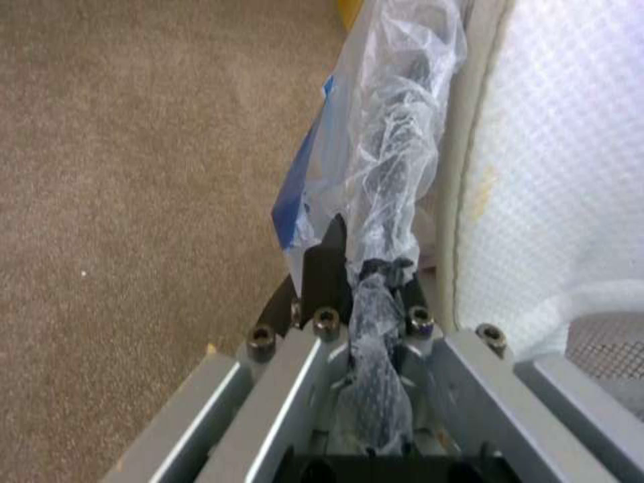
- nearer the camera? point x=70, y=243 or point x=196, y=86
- Point x=70, y=243
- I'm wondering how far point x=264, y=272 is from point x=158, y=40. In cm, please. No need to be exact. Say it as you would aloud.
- Thirty-two centimetres
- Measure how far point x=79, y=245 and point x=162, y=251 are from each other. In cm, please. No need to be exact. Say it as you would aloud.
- Eight centimetres
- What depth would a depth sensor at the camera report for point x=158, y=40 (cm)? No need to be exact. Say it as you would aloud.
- Forty-nine centimetres
